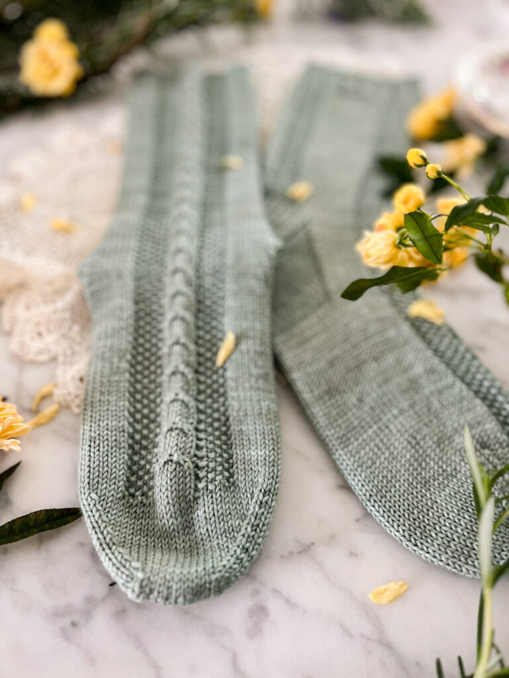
Does the yellow rose bud at (50, 64) measure less than 0.82 inches from side to side? Yes or no? -> No
Estimate the sage green sock at (169, 345)'s real width, not how big it looks in the image. I need it in inches. No need to be exact. Write numbers in words. -> Three inches
Which is the far one, the green leaf at (389, 279) or the sage green sock at (169, 345)? -> The sage green sock
